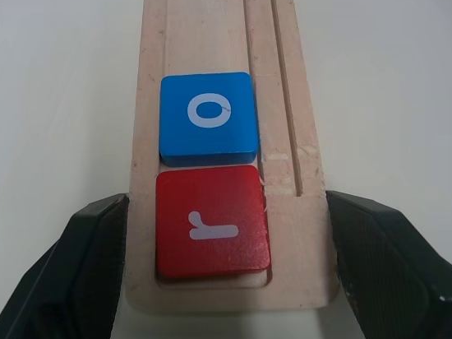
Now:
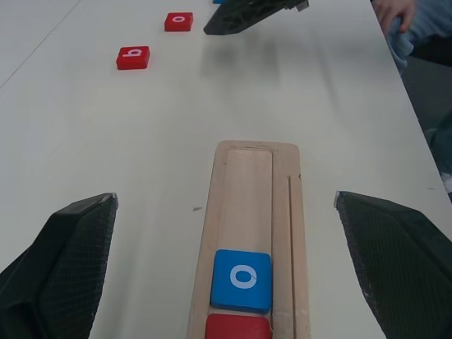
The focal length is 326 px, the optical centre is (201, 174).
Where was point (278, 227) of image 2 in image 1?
[257, 35]
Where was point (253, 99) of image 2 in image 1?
out of view
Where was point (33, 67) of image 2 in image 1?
out of view
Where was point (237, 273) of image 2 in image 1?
[199, 107]
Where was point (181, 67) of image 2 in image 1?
out of view
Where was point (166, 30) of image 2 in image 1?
out of view
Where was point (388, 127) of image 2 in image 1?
out of view
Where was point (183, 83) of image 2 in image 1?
out of view
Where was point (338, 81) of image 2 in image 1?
out of view
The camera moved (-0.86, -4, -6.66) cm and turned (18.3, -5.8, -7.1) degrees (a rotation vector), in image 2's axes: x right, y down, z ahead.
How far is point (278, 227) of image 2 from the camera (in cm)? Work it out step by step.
In image 1: (257, 35)
Lens distortion: small
With the camera's turn undone = (257, 35) rotated by (-18.3, 5.8, 7.1) degrees = (296, 154)
Disparity in y = 154 − 227 = -73 px
Pixels from centre = 154 − 174 = -20 px
Depth = (focal length × move down − pixels from centre × move ahead) ÷ disparity = (326 × (-4) − (-20) × (-6.66)) ÷ (-73) = (-1304 − 133.2) ÷ (-73) = -1437.2 ÷ (-73) = 19.7 cm
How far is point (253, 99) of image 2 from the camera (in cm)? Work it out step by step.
In image 1: out of view, so can't triangulate
Depth ≈ 28.4 cm
